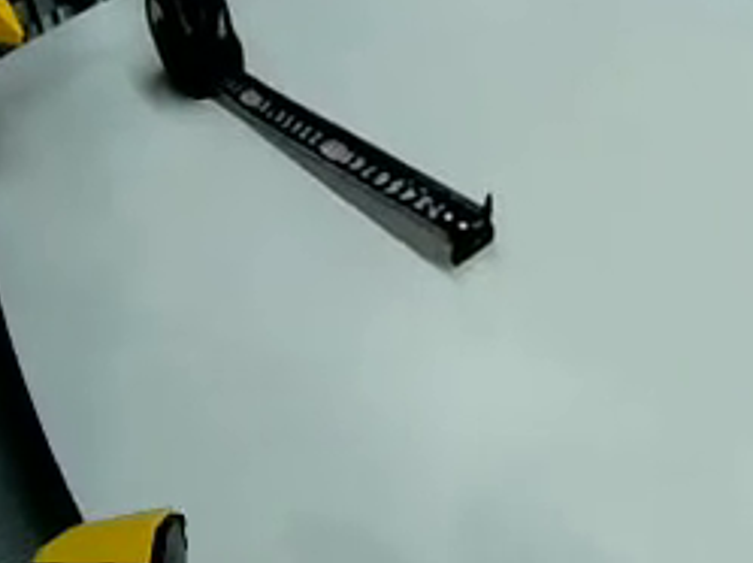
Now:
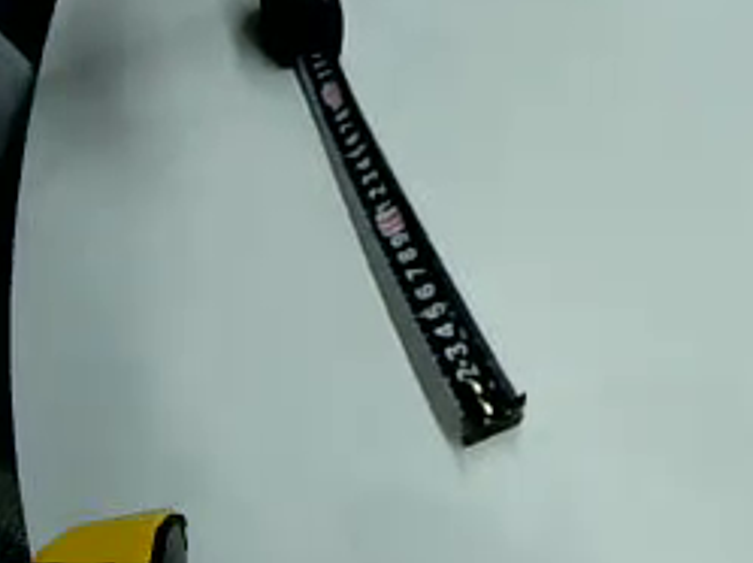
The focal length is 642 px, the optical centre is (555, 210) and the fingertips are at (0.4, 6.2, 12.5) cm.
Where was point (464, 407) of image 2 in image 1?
[447, 233]
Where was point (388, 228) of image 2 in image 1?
[335, 154]
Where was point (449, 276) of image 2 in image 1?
[401, 161]
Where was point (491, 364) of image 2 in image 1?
[457, 198]
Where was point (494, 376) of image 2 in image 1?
[463, 207]
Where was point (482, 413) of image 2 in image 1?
[463, 233]
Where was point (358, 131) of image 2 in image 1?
[283, 109]
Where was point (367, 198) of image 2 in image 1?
[309, 144]
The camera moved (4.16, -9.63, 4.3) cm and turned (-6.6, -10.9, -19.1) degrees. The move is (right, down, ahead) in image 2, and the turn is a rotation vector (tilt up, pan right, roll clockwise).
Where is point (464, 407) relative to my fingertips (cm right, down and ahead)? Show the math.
Match in image 1: (447, 233)
Lens distortion: small
Without the rotation = (447, 233) rotated by (6.6, 10.9, 19.1) degrees = (578, 144)
Parallax in y = 144 - 407 = -263 px
Pixels from centre = 144 - 210 = -66 px
Depth = (focal length · move down - pixels from centre · move ahead) / parallax = (642 · (-9.63) - (-66) · 4.3) / (-263) = (-6182.46 - (-283.8)) / (-263) = -5898.66 / (-263) = 22.4 cm
Right of the camera ≈ -3.3 cm
Down from the camera ≈ 7.1 cm
Offset = (right, down, depth) - fingertips = (-3.3, 7.1, 22.4) - (0.4, 6.2, 12.5) = (-3.7, 0.9, 9.9) cm
Between the fingers? no
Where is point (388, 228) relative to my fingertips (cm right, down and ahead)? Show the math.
Match in image 1: (335, 154)
Lens distortion: small
Without the rotation = (335, 154) rotated by (6.6, 10.9, 19.1) degrees = (501, 35)
Parallax in y = 35 - 228 = -193 px
Pixels from centre = 35 - 210 = -175 px
Depth = (focal length · move down - pixels from centre · move ahead) / parallax = (642 · (-9.63) - (-175) · 4.3) / (-193) = (-6182.46 - (-752.5)) / (-193) = -5429.96 / (-193) = 28.1 cm
Right of the camera ≈ -7.5 cm
Down from the camera ≈ 0.8 cm
Offset = (right, down, depth) - fingertips = (-7.5, 0.8, 28.1) - (0.4, 6.2, 12.5) = (-7.9, -5.4, 15.6) cm
Between the fingers? no
